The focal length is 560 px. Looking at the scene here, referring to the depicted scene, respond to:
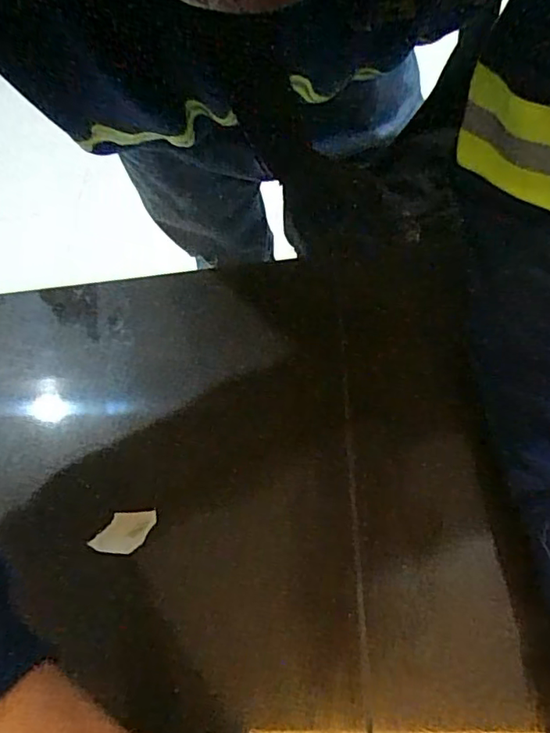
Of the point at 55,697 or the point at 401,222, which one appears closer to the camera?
the point at 55,697

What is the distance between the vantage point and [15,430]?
390mm

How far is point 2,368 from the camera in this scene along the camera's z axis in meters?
0.418

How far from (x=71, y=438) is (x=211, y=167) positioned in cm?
43.1

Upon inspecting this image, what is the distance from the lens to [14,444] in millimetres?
385

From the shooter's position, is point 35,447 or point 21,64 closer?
point 21,64

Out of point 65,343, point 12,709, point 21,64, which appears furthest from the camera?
point 65,343

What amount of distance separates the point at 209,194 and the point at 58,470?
1.627ft

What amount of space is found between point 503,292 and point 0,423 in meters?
0.342

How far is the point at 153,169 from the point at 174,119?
0.358m

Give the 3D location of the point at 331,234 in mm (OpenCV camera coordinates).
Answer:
(44, -104, 436)

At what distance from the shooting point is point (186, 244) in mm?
853

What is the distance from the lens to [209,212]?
778 millimetres

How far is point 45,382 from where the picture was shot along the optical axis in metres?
0.406

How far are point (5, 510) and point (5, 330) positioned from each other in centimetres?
14.8

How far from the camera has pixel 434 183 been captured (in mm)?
408

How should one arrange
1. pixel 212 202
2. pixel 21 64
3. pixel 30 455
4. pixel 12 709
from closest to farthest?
pixel 12 709
pixel 21 64
pixel 30 455
pixel 212 202

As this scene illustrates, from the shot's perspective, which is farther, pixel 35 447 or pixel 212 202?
pixel 212 202

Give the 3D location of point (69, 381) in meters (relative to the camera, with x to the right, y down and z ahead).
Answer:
(-0.149, 0.011, 0.405)

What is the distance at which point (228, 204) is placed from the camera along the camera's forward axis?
79.5 cm

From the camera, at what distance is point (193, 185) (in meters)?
0.738

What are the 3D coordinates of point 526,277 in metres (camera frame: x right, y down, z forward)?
(0.132, -0.047, 0.292)

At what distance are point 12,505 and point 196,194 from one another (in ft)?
1.674
